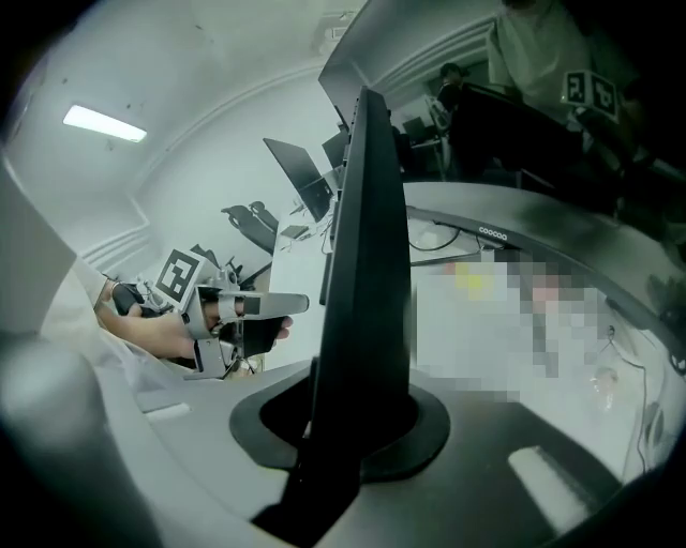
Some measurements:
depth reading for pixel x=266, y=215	6 ft
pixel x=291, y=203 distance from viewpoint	9 ft
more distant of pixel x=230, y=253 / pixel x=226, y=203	pixel x=230, y=253
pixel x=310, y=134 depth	7 ft
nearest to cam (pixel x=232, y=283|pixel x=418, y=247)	pixel x=232, y=283
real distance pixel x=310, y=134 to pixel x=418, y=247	11 ft
